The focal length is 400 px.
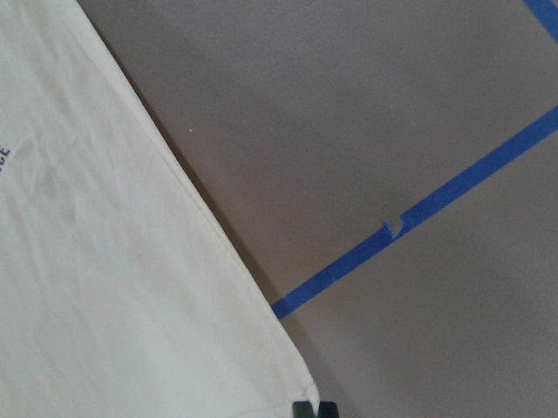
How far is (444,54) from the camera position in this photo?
21.4 centimetres

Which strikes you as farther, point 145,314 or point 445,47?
point 145,314

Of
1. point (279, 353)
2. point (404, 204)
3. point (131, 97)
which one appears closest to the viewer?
point (279, 353)

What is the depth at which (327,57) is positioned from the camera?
22.8 centimetres

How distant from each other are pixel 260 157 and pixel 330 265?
0.08 meters

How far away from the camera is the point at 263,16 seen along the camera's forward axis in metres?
0.23

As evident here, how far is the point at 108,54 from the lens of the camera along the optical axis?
25.6 centimetres

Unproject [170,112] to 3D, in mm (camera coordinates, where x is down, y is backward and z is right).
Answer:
(-59, -250, -68)

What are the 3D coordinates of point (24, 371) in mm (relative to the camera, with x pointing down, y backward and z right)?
(115, -280, -178)

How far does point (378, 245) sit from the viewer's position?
0.23m

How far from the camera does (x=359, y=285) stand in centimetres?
22.9

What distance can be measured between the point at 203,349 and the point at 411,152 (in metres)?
0.16

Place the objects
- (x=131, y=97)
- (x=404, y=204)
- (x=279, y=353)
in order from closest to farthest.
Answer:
(x=279, y=353)
(x=404, y=204)
(x=131, y=97)

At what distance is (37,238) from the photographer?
0.888 feet

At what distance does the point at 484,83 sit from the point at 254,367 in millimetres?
189

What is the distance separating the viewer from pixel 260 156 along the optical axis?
0.24 m

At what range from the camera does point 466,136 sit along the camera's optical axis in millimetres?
213

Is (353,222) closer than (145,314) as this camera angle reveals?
Yes

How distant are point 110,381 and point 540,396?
25.5cm

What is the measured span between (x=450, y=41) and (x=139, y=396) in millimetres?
281

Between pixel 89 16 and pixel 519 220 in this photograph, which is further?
pixel 89 16

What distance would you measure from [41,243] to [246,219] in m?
0.14

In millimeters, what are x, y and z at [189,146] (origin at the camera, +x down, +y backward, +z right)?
(-38, -248, -56)
